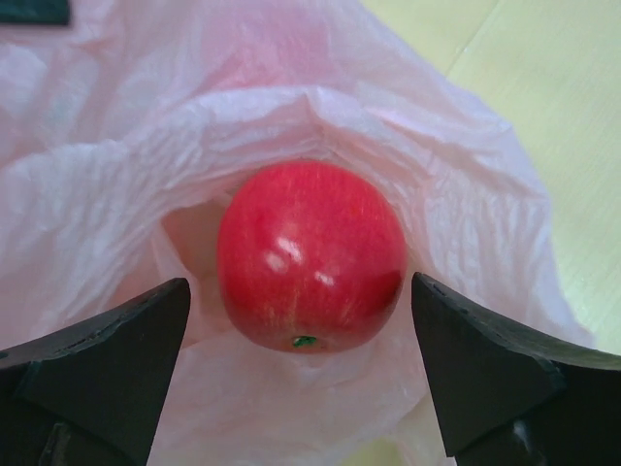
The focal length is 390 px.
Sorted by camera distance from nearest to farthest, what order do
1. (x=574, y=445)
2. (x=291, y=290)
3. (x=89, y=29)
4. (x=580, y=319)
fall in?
(x=574, y=445)
(x=291, y=290)
(x=89, y=29)
(x=580, y=319)

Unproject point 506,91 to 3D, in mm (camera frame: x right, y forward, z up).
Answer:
(107, 211, 80)

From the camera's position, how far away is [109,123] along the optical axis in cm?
16.1

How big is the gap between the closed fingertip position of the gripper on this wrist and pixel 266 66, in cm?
9.2

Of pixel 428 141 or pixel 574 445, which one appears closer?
pixel 574 445

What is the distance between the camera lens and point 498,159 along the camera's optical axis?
135 millimetres

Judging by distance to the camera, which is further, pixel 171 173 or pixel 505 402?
pixel 171 173

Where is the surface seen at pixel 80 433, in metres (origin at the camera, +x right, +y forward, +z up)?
(-0.049, 0.080, -0.041)

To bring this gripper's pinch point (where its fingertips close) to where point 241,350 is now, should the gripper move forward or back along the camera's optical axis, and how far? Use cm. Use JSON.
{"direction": "forward", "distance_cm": 3.5}

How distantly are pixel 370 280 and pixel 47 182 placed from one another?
0.370 ft

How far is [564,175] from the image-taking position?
0.203 metres

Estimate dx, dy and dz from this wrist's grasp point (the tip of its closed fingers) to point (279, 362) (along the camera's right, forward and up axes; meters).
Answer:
(-0.011, 0.040, -0.043)

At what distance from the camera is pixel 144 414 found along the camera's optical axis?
0.109 metres

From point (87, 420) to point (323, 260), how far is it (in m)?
0.076

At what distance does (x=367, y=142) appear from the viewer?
147mm

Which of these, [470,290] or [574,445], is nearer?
[574,445]

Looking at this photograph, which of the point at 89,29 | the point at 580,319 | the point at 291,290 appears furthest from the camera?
the point at 580,319

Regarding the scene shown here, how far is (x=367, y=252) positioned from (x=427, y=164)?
4.5cm

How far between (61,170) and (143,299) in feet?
0.173

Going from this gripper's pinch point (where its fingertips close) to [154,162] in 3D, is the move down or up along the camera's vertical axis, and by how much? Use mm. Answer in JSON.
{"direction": "up", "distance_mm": 45}

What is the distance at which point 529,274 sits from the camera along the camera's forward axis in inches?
5.27

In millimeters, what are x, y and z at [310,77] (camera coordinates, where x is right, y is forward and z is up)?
(-1, 159, 66)

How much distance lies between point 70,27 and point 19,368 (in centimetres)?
13.9

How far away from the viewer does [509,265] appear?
0.137 meters

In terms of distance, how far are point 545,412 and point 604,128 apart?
200 millimetres

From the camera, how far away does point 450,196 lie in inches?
5.84

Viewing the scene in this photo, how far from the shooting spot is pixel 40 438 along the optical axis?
0.226ft
